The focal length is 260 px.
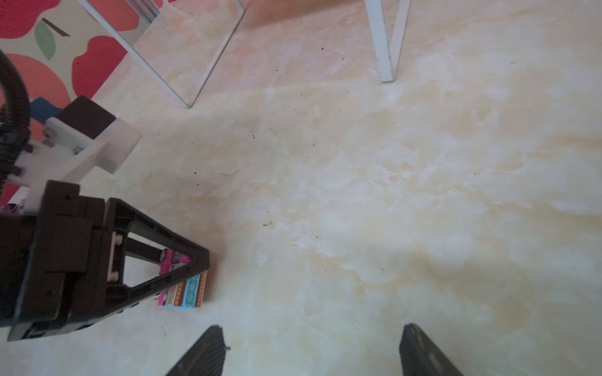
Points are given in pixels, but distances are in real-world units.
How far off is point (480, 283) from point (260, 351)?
14.8 cm

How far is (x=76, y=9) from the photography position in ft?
2.04

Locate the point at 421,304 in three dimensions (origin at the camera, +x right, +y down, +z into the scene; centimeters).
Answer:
(7.3, 6.6, 15.4)

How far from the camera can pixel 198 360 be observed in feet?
0.26

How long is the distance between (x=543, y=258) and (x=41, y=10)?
89.0 cm

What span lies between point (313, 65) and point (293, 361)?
0.28 meters

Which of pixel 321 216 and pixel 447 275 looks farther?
pixel 321 216

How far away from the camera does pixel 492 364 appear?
129 millimetres

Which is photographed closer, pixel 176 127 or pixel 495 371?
pixel 495 371

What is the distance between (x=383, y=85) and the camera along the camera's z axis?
0.25m

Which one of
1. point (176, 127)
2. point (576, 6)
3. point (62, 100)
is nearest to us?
point (576, 6)

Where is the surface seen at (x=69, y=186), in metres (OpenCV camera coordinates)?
(-0.124, -0.001, 0.145)

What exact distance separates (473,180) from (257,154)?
19.7cm

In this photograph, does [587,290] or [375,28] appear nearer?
[587,290]

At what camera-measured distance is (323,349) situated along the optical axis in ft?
0.54

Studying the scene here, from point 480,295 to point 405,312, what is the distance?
0.139 ft

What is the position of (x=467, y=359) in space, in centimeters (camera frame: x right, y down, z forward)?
(8.8, 8.5, 13.4)

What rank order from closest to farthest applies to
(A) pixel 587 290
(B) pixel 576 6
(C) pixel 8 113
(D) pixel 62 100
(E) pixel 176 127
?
(A) pixel 587 290 → (C) pixel 8 113 → (B) pixel 576 6 → (E) pixel 176 127 → (D) pixel 62 100

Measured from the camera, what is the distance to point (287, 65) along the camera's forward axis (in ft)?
1.10

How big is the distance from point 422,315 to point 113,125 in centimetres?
23.1

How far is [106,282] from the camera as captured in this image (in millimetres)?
147

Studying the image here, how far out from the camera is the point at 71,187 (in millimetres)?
146

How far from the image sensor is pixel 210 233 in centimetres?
25.6
